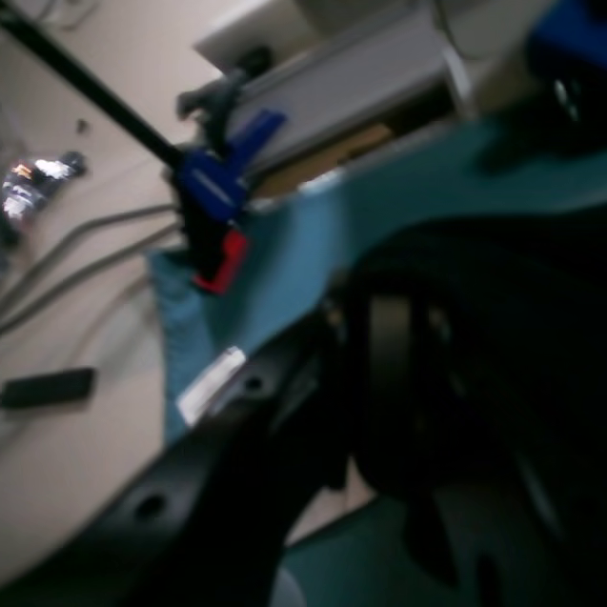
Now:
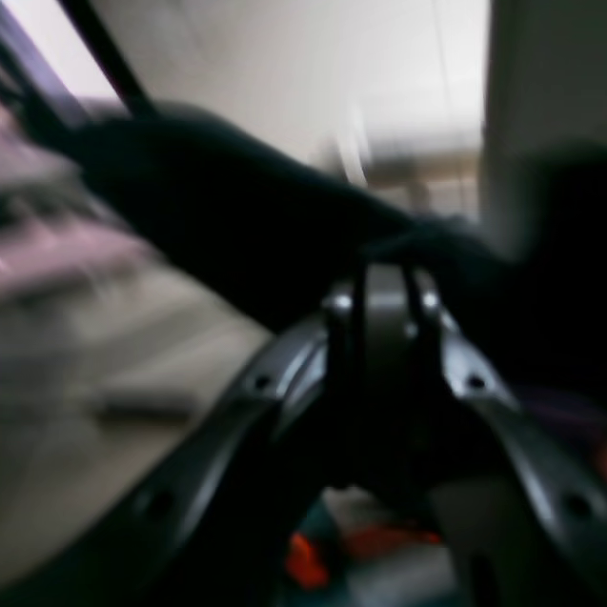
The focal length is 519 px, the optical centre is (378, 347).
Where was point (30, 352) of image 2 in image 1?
out of view
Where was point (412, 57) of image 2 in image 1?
out of view
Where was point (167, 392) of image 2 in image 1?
[61, 366]
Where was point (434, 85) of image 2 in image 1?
out of view
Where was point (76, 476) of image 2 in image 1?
out of view
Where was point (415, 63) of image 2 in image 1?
out of view
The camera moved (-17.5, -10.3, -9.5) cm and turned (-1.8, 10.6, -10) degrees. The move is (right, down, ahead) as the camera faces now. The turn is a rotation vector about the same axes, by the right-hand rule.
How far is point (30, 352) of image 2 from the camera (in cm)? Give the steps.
In image 1: out of view, so can't triangulate
Estimated depth ≈ 57.5 cm
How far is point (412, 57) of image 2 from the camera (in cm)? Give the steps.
In image 1: out of view, so can't triangulate
Estimated depth ≈ 63.8 cm
